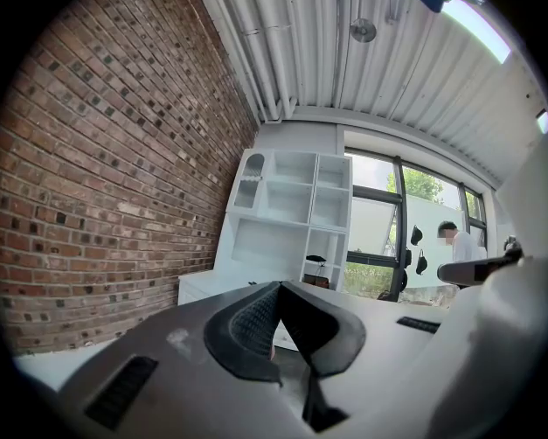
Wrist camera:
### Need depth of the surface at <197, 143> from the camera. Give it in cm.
76.2 centimetres

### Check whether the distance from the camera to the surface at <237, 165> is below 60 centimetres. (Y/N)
N

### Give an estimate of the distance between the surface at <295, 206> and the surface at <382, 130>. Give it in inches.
61.2 inches

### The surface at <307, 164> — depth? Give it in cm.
117.3 centimetres

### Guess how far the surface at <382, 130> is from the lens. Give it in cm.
120.0 centimetres

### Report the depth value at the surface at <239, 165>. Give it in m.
1.132 metres

